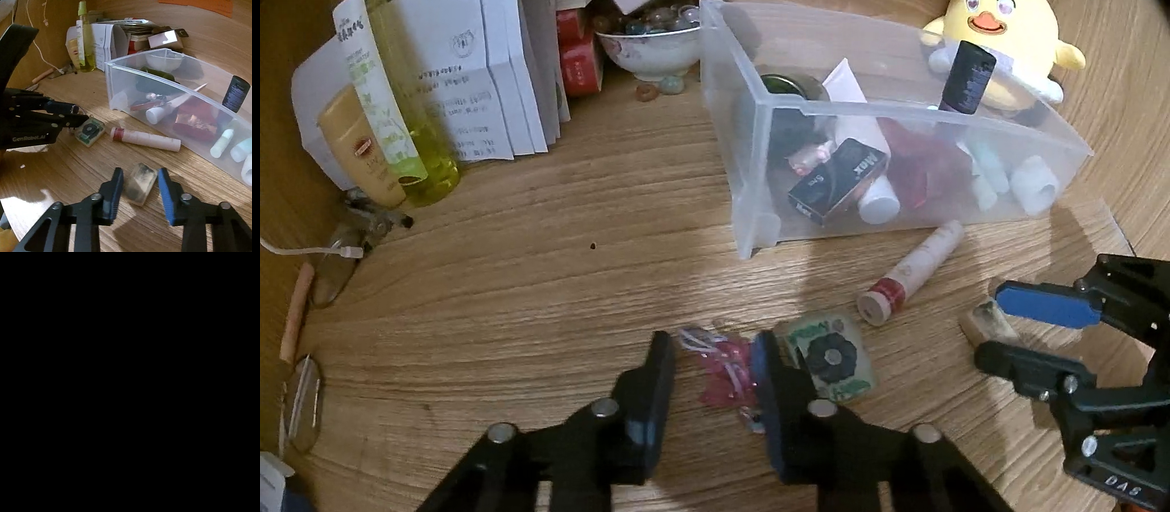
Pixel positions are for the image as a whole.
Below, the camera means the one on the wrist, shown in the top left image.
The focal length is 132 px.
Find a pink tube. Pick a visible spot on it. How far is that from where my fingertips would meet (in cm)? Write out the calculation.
Where the fingertips would meet: at (140, 175), depth ≈ 12.9 cm
Pink tube: at (146, 137), depth ≈ 15.1 cm
Forward = object depth - fingertip depth = 15.1 - 12.9 = 2.2 cm
Right of the fingertips ≈ 0.7 cm
Down from the fingertips ≈ -3.8 cm
Distance = √(forward² + right² + down²) = √(2.2² + 0.7² + (-3.8)²) = 4.4 cm
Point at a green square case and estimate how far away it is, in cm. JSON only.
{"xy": [90, 131], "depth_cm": 15.6}
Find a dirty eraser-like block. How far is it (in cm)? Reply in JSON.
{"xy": [141, 186], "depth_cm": 11.5}
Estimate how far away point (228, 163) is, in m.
0.12
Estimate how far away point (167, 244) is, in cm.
8.8
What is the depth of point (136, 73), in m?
0.13
